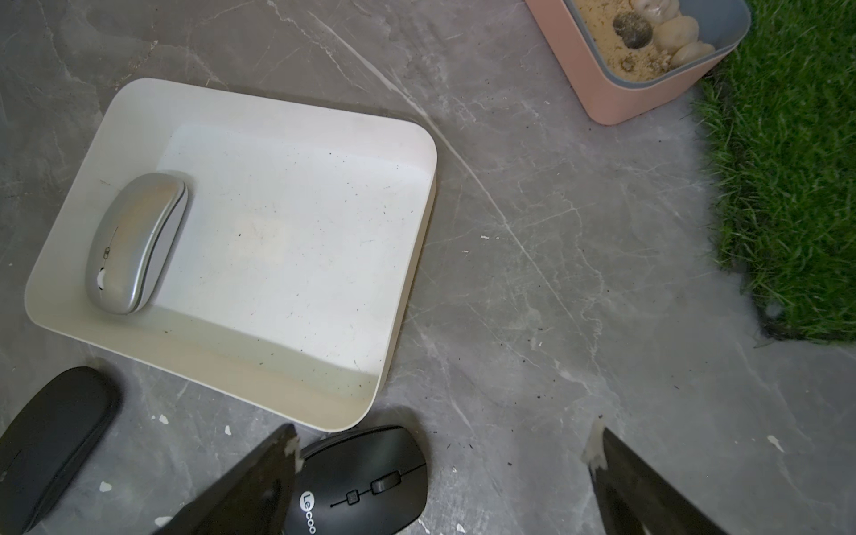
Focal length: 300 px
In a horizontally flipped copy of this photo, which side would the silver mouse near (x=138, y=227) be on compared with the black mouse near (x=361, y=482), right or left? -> right
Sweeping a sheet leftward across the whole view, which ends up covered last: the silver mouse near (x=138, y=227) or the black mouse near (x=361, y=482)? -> the silver mouse
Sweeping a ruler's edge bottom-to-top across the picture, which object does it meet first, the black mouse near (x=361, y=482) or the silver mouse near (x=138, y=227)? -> the black mouse
